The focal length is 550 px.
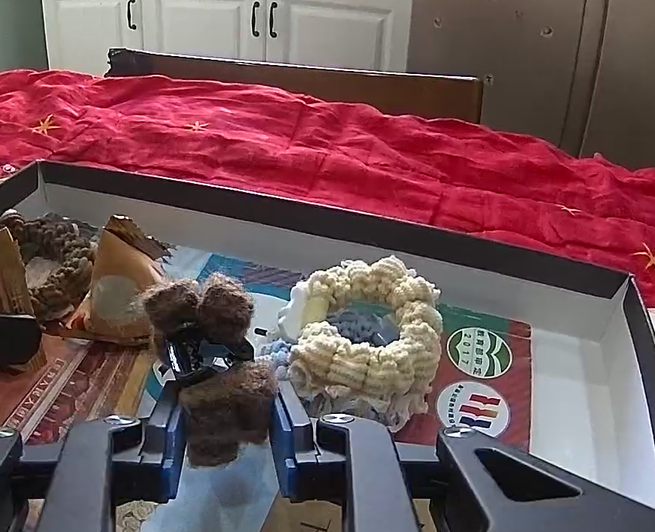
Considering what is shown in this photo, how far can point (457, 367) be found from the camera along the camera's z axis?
0.22m

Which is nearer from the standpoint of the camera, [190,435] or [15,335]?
[190,435]

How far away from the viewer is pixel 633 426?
18.9 centimetres

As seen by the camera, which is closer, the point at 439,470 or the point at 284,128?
the point at 439,470

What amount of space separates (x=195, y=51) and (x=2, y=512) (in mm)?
1831

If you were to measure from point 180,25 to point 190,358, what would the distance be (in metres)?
1.77

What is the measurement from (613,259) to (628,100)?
1025 millimetres

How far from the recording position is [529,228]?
34.1 centimetres

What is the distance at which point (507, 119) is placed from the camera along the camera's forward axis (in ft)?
4.03

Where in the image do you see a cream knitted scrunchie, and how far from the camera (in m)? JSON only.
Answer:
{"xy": [365, 347], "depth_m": 0.182}

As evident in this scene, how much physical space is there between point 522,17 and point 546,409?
1.13 m

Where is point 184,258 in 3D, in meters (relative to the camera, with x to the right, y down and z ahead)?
(-0.070, -0.004, 0.268)

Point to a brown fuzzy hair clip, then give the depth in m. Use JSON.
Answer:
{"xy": [215, 365], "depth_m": 0.133}

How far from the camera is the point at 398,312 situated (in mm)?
203

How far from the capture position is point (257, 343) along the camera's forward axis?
0.744 feet

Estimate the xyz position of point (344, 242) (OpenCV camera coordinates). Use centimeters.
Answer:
(0.8, -1.1, 26.0)

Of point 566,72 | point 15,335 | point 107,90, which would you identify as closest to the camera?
point 15,335

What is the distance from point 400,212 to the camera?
33.5 centimetres

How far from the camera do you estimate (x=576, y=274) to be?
242mm
